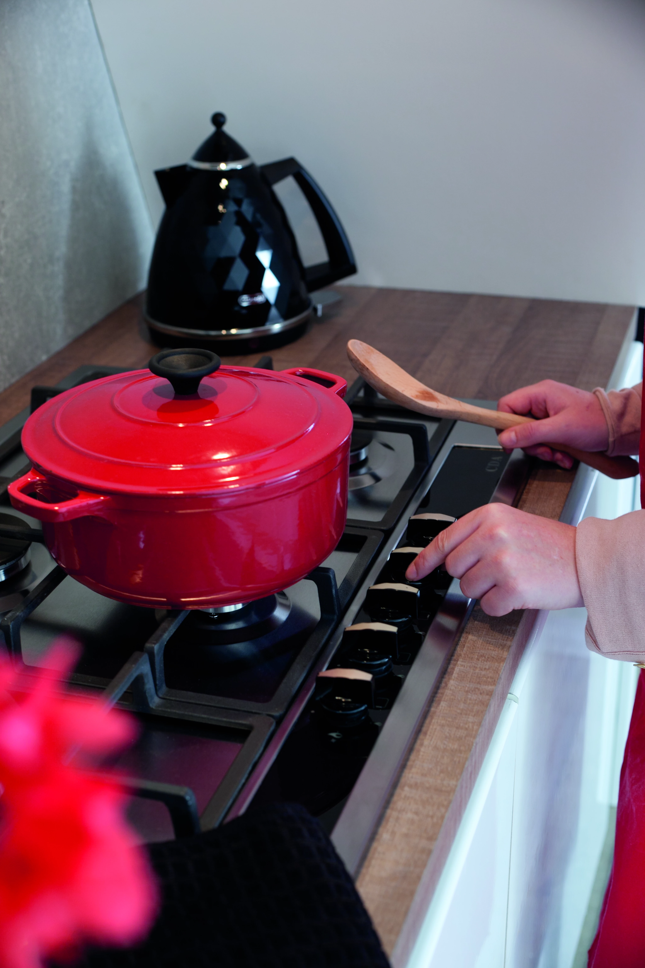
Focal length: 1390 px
How far is the kettle lid at (220, 149) from where the picture was taken?
A) 5 ft
B) 2 ft
C) 3 ft
-> A
Is the breadth of the black electric kettle smaller than 0.3 ft?
A) Yes
B) No
-> B
How far into the scene is the red pot lid at (190, 429), counting from the camera?
A) 5 ft
B) 8 ft
C) 2 ft
D) 3 ft
-> D
Identify whichever of the kettle base and the wooden spoon lies farther from the camera.
A) the kettle base
B) the wooden spoon
-> A
